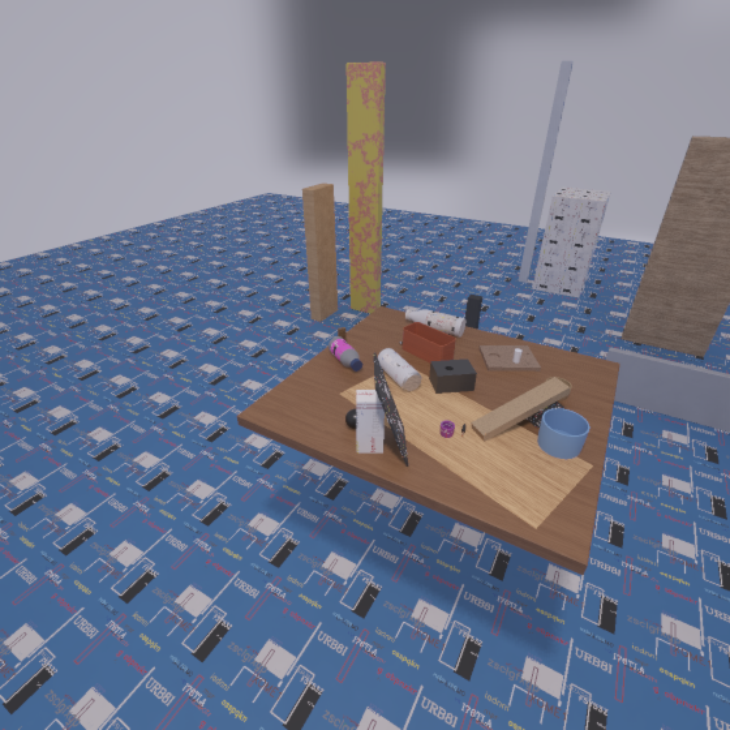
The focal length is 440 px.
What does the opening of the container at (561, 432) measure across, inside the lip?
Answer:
3.2 inches
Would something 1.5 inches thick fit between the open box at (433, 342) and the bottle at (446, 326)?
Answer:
yes
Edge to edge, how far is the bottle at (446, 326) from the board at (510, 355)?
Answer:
2.8 inches
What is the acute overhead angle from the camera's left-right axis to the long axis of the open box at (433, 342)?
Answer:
47°
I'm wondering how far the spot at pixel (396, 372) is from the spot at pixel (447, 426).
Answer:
7.6 inches
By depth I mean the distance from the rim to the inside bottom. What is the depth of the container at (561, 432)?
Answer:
2.1 inches
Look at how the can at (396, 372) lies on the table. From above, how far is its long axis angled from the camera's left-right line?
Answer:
63°
